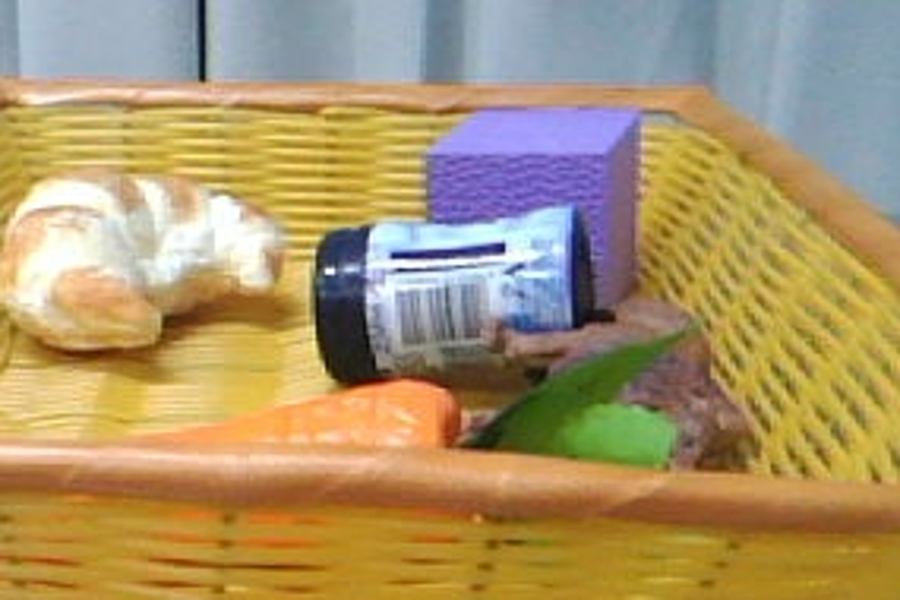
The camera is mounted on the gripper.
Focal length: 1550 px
To narrow the gap between the orange carrot and the croissant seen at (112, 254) by nudging only the croissant, which side of the croissant do you touch, right or left, in the camera's view?
Left.
If depth is the z coordinate along the optical axis, pointing away from the lens, is the depth of the croissant higher than that of the orange carrot?
Yes.
Rotate the picture 270 degrees clockwise. Does the orange carrot end up above or below the croissant?
Above.
To make the orange carrot as far from the camera as the croissant, which way would the orange carrot need to move, away from the camera or toward the camera?
Away from the camera.
Sweeping your gaze up the frame from its lower edge, which would you notice first, the croissant or the purple block seen at (506, 162)?
The croissant.
